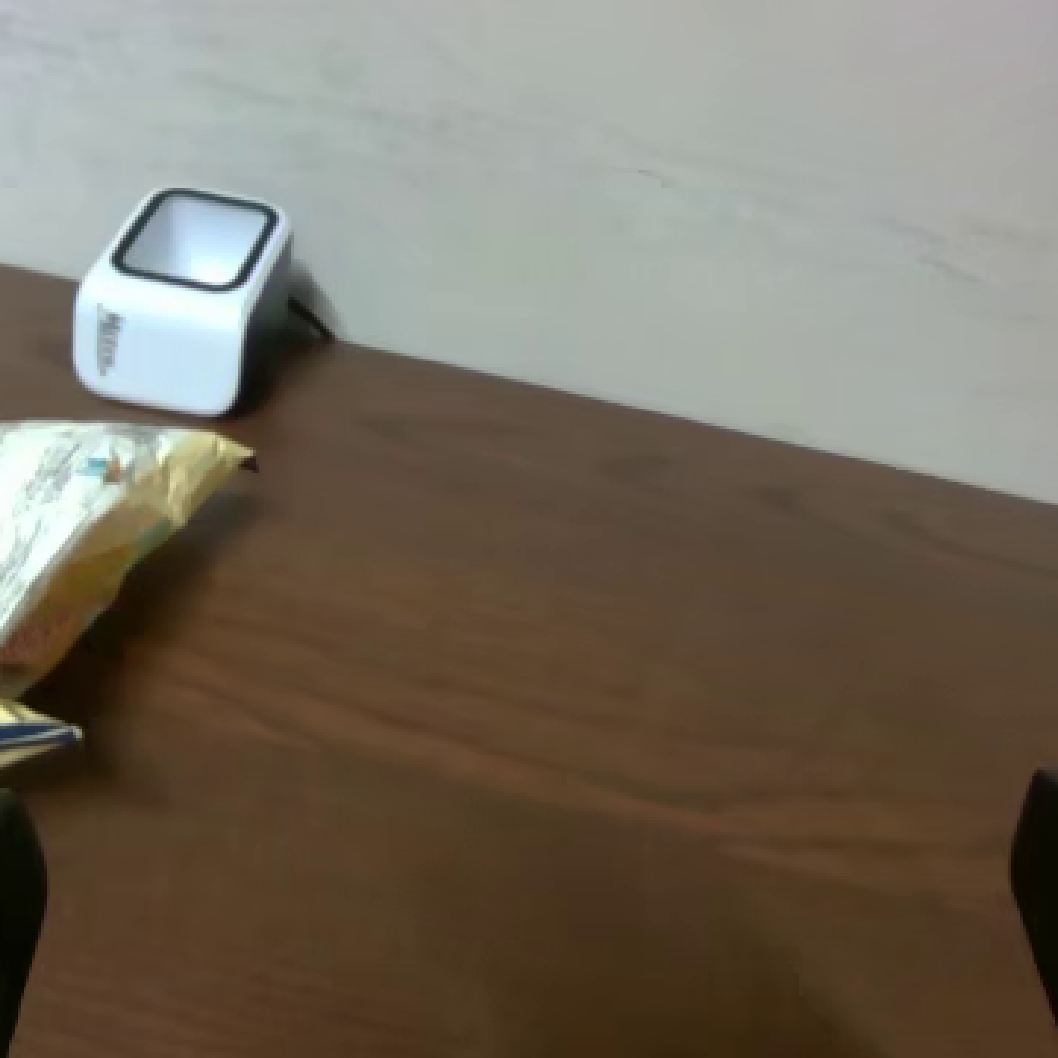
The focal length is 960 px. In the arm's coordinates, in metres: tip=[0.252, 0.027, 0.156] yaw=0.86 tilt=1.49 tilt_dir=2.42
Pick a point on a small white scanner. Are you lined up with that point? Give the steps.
Small white scanner: pixel (183, 292)
Going straight down, the gripper lands: below the image
Error right in the image ≈ -0.160 m
Error up in the image ≈ 0.411 m
Image right, in the arm's axes = (cos(yaw), sin(yaw)) = (cos(0.86), sin(0.86)) = (0.652, 0.758)
Image up, in the arm's axes = (-sin(yaw), cos(yaw)) = (-0.758, 0.652)
Move = error right × image right + error up × image up = -0.160 × (0.652, 0.758) + 0.411 × (-0.758, 0.652) = (-0.416, 0.147) m
New position = tip + move = (0.252, 0.027) + (-0.416, 0.147) = (-0.164, 0.174) m
Length of the move = √((-0.416)² + 0.147²) = 0.441 m
Lined up (within 0.02 m)? 0.441 ≥ 0.02, so no
